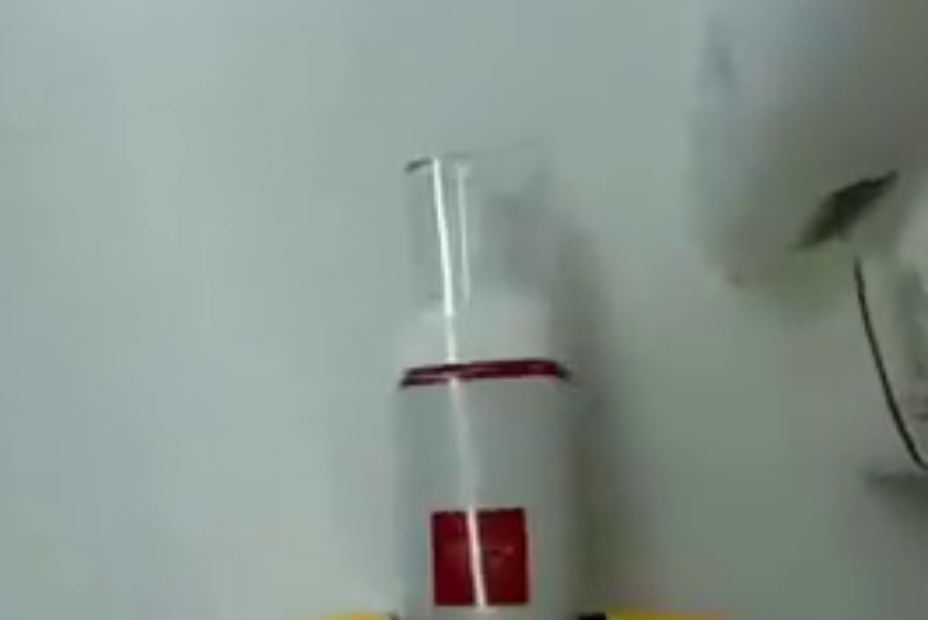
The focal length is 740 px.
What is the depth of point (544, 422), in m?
0.11
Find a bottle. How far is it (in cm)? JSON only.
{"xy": [485, 558], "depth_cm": 10.1}
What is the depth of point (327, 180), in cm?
16.5
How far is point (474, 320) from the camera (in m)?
0.11
